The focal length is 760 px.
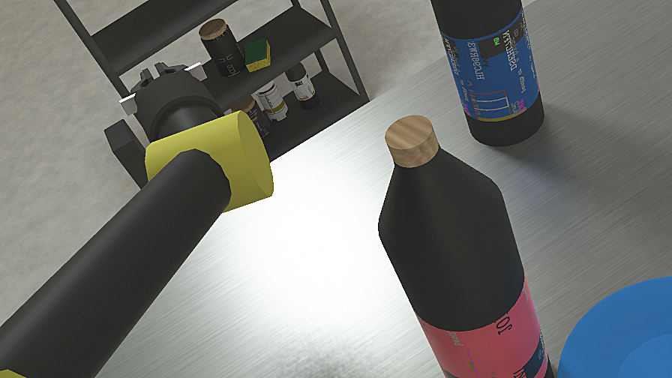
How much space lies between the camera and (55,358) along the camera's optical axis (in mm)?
387

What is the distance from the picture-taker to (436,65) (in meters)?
1.016

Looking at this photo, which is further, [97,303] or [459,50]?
[459,50]

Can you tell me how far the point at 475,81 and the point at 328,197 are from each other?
225mm

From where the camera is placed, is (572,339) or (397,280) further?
(397,280)

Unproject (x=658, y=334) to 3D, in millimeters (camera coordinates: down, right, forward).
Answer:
(124, 275, 651)

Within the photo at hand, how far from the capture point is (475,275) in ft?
1.638

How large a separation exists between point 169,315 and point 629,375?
19.46 inches

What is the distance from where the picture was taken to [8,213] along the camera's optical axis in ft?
8.377

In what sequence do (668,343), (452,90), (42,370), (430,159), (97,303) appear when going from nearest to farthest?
(42,370) → (97,303) → (430,159) → (668,343) → (452,90)

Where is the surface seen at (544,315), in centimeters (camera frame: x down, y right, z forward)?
(11.7, 19.4, 70.6)

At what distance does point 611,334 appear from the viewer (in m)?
0.656

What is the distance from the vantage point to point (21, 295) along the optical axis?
7.340 feet

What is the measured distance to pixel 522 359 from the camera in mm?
582

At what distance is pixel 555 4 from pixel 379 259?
45.3cm

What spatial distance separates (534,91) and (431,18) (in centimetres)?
170.8

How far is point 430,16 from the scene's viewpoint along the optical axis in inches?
98.26

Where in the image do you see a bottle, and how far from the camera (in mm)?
[458, 260], 486 mm
